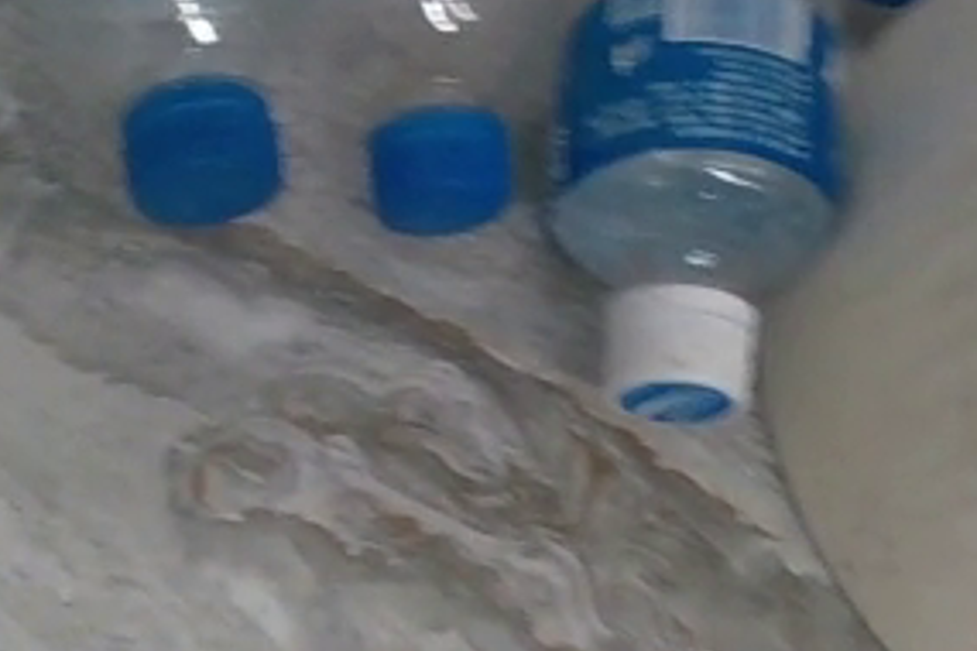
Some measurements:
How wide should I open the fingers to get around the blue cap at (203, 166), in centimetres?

approximately 3.1 cm

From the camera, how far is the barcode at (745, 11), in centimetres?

approximately 28.3 cm

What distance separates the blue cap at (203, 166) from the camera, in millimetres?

approximately 266 mm

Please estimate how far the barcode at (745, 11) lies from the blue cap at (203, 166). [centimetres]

approximately 11.9 cm

